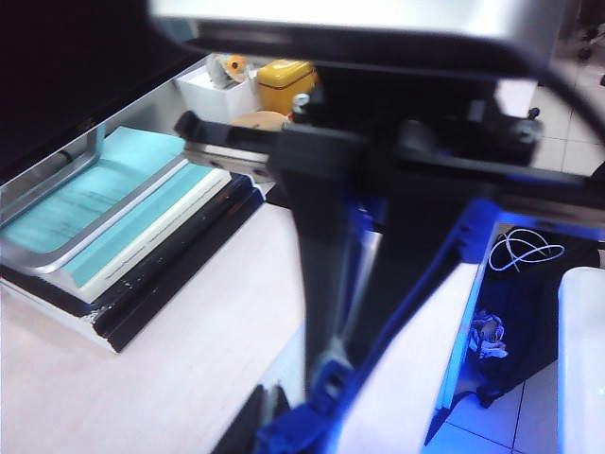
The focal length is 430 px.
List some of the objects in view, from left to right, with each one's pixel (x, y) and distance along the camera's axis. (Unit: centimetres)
1. silver metal frame: [16, 256]; 45.5 cm
2. black book: [118, 314]; 46.8 cm
3. teal book: [129, 158]; 58.7 cm
4. yellow box: [279, 80]; 66.4 cm

